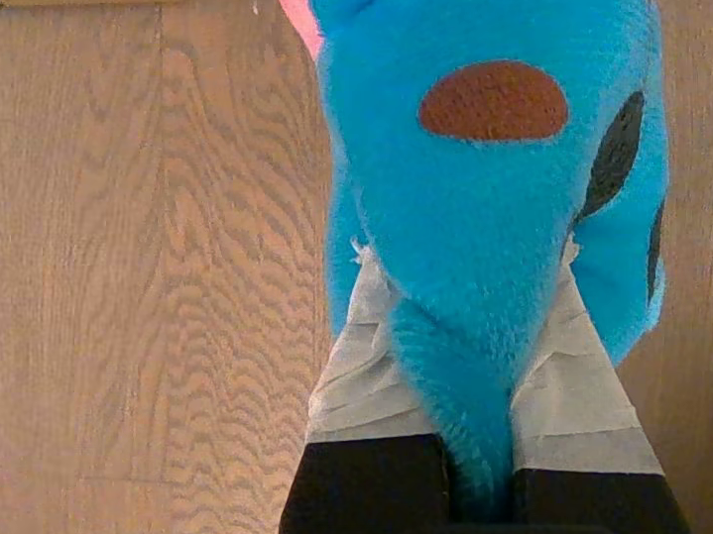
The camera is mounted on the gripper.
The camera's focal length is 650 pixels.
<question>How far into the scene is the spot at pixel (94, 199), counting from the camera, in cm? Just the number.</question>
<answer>56.4</answer>
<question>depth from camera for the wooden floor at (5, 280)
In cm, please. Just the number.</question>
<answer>58.7</answer>
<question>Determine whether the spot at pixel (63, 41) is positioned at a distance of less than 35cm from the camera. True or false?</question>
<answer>False.</answer>
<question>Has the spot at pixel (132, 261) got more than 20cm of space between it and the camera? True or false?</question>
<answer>True.</answer>
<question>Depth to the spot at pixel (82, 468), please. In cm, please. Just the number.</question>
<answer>60.7</answer>
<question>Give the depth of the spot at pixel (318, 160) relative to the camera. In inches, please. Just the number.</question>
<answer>21.0</answer>
